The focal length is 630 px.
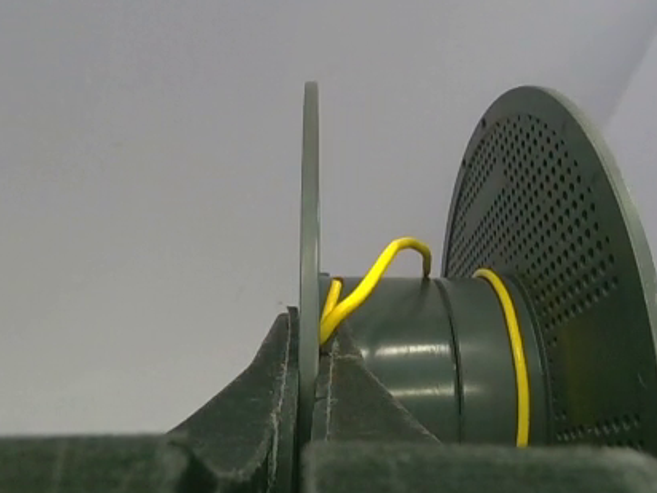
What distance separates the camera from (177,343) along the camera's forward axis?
2.161 feet

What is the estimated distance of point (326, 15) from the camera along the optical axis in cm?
52.7

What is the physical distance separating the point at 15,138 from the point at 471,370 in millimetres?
399

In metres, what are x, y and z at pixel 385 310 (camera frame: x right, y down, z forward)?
(0.015, 0.017, 0.167)

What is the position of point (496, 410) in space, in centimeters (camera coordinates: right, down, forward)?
(4.2, 4.0, 15.2)

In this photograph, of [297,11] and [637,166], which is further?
[637,166]

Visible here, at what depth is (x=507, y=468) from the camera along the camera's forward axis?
1.30 inches

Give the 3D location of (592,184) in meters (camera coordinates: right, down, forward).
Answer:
(0.057, -0.013, 0.132)

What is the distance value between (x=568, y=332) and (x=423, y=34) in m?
0.513

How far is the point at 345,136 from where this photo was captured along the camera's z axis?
0.620 m

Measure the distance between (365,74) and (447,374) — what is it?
0.474 m

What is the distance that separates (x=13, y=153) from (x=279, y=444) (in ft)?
1.440

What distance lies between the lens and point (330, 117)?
0.596m

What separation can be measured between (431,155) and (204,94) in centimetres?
30.0

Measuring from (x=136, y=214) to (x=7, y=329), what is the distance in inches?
5.74

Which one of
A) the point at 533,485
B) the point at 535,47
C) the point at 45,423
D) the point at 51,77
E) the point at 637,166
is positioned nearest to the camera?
the point at 533,485

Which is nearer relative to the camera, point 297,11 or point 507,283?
point 507,283

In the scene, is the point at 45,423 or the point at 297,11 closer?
the point at 297,11

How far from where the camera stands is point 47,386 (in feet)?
1.948

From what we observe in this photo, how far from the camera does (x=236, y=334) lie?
2.307 feet

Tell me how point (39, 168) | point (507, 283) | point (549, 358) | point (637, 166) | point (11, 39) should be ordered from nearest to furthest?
point (549, 358) → point (507, 283) → point (11, 39) → point (39, 168) → point (637, 166)

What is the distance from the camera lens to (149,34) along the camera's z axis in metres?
0.452

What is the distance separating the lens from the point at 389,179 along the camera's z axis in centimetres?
69.7
